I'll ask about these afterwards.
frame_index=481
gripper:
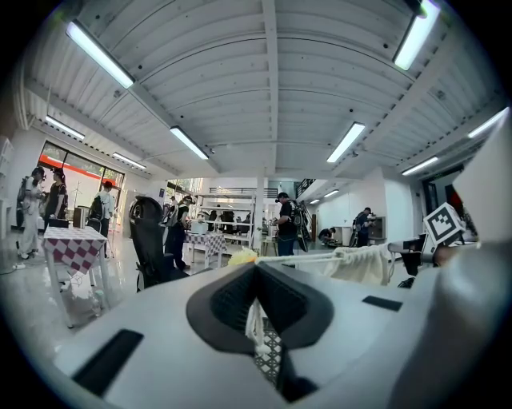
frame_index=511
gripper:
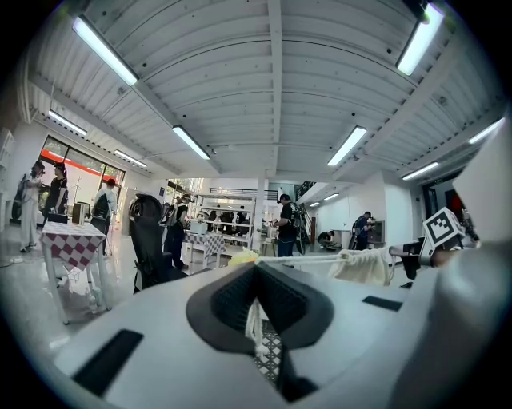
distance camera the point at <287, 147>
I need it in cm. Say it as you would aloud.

Two hundred sixty-eight centimetres.

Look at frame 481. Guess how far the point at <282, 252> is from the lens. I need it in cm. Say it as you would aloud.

Two hundred thirty-five centimetres.

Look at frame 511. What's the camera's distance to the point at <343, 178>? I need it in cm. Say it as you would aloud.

Three hundred sixty-three centimetres.

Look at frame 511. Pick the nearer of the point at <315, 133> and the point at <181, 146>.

The point at <315, 133>.

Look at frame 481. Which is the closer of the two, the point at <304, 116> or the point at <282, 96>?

The point at <282, 96>.

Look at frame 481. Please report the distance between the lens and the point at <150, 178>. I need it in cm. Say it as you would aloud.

Three hundred ninety centimetres.

